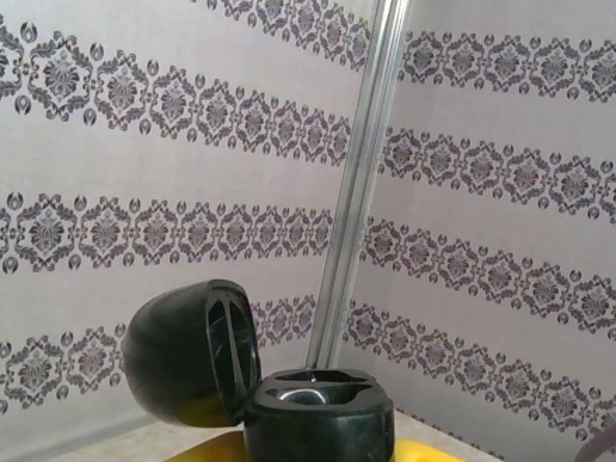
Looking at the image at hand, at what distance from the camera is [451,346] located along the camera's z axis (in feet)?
2.498

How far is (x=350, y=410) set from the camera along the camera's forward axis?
0.072 m

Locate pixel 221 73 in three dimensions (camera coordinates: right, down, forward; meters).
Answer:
(-0.093, -0.168, 0.608)

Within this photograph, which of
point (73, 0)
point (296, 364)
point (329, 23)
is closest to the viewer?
point (73, 0)

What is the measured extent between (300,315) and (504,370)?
30.0cm

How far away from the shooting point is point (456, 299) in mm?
758

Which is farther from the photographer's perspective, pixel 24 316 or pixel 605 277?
pixel 605 277

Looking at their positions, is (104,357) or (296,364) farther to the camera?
(296,364)

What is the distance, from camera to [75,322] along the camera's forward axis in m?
0.532

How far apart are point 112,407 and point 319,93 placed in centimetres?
46.4

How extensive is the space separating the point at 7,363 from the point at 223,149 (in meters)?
0.311

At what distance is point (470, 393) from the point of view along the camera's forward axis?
0.743 metres

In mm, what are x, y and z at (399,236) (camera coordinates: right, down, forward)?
(134, 9, 809)

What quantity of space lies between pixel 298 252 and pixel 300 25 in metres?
0.298

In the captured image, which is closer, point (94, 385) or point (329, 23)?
point (94, 385)

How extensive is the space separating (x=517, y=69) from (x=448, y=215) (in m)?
0.205

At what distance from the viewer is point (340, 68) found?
0.768 metres

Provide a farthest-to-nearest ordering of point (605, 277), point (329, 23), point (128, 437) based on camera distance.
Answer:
point (329, 23) > point (605, 277) > point (128, 437)

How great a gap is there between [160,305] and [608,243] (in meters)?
0.672

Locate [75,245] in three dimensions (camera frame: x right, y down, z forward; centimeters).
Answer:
(-21.6, 1.3, 51.5)

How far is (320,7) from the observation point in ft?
2.324

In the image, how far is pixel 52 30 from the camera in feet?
1.509

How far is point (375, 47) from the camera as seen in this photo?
804 mm
